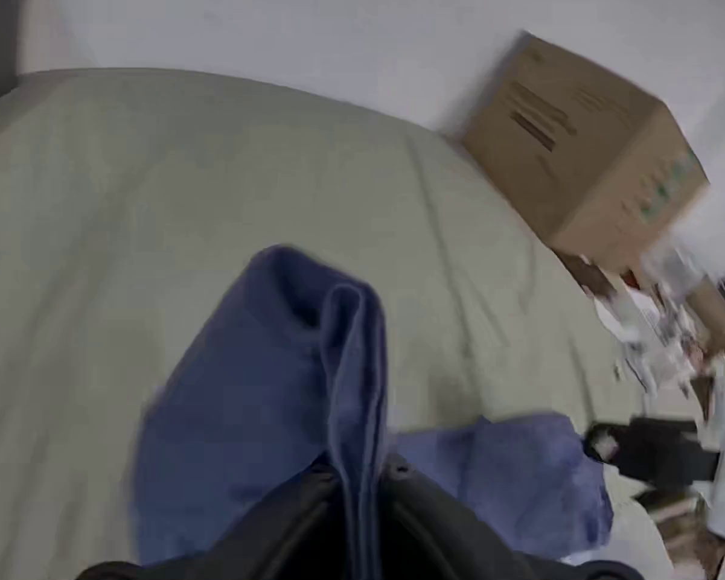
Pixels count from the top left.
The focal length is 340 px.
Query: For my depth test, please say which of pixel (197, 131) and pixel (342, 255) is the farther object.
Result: pixel (197, 131)
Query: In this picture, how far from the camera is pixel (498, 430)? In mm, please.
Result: 332 millimeters
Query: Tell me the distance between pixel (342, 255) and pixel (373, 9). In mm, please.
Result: 846 millimeters
